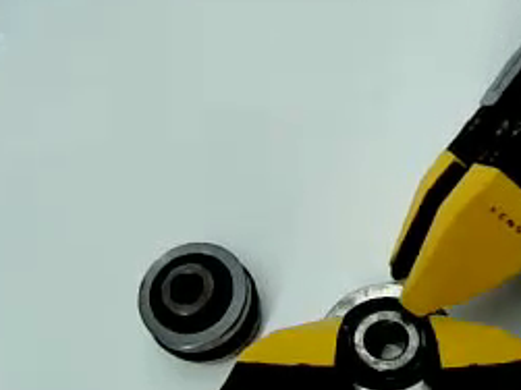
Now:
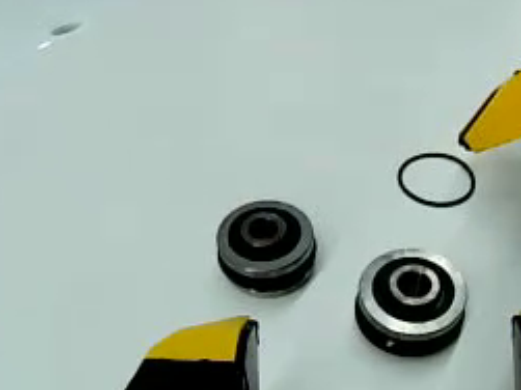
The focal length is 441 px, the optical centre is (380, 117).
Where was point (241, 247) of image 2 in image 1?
[168, 318]
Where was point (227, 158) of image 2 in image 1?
[144, 183]
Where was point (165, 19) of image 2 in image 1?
[71, 16]
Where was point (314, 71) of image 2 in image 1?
[233, 46]
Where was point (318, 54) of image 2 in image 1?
[236, 24]
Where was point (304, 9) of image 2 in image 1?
out of view
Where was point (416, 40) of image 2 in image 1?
out of view
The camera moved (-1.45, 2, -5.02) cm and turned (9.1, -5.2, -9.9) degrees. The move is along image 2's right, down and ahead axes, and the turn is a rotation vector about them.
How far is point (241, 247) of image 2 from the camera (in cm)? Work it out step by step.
In image 1: (168, 318)
Lens distortion: too large to triangulate
Depth by eye ≈ 16.8 cm
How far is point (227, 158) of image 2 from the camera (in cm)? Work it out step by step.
In image 1: (144, 183)
Lens distortion: too large to triangulate
Depth by eye ≈ 24.6 cm
